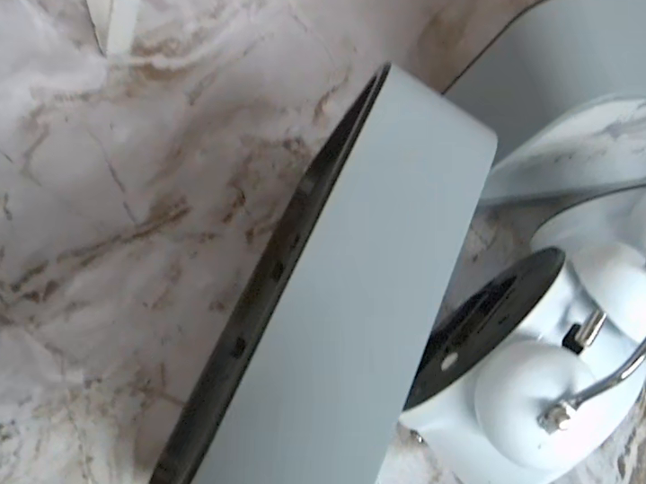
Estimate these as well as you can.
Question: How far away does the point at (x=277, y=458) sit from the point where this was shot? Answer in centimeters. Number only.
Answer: 14.7

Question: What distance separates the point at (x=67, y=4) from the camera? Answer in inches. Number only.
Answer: 9.9

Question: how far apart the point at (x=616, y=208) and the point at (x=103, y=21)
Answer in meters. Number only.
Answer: 0.226

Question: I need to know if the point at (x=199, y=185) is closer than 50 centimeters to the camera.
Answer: yes

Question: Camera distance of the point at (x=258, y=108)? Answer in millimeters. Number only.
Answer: 279

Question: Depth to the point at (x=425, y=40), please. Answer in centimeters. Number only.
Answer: 33.0

